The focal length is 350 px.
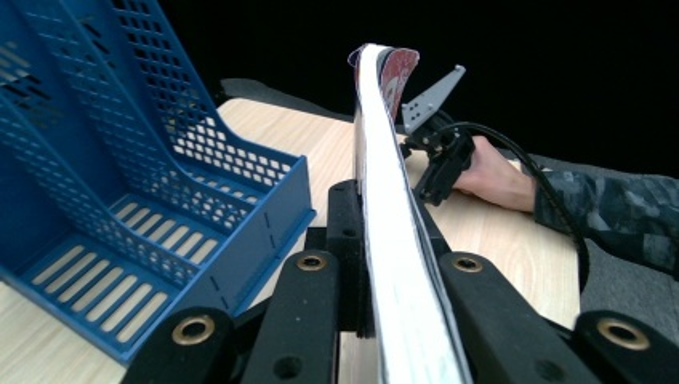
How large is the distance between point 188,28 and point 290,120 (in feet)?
3.87

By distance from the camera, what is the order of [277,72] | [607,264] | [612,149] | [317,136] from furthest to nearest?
1. [277,72]
2. [612,149]
3. [607,264]
4. [317,136]

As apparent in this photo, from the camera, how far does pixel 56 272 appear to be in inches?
15.67

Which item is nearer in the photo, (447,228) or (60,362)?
(60,362)

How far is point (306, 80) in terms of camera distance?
5.448ft

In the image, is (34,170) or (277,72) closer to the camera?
(34,170)

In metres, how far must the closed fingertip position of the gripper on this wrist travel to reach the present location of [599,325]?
0.07

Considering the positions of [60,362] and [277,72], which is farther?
[277,72]

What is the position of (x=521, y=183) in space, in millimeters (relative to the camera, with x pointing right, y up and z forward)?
(231, 11, 440)

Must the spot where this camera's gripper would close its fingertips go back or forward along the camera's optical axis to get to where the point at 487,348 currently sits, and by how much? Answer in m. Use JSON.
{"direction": "back", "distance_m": 0.062}

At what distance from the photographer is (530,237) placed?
1.409 ft

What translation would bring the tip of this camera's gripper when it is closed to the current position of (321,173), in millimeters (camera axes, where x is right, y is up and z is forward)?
(-37, 35, 405)

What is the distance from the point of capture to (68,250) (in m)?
0.42

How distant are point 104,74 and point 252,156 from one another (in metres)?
0.20

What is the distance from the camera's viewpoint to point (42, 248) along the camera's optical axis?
414 mm

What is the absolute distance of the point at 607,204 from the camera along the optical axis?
0.38m

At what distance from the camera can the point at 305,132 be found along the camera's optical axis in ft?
1.95

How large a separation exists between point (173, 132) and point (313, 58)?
1194mm

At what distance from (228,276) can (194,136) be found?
23.9cm

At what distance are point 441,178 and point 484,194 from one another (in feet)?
0.25

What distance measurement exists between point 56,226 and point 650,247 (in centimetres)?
68.0

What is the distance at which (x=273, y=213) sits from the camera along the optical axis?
1.215ft

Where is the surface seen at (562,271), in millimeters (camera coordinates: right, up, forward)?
(256, -91, 396)

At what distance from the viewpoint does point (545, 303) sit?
1.209ft

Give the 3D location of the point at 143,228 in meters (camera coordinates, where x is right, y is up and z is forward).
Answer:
(-0.254, -0.046, 0.447)

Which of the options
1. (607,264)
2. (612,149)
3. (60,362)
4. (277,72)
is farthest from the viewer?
(277,72)

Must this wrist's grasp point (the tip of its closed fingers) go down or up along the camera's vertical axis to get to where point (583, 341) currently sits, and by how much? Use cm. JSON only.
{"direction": "down", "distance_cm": 1.7}
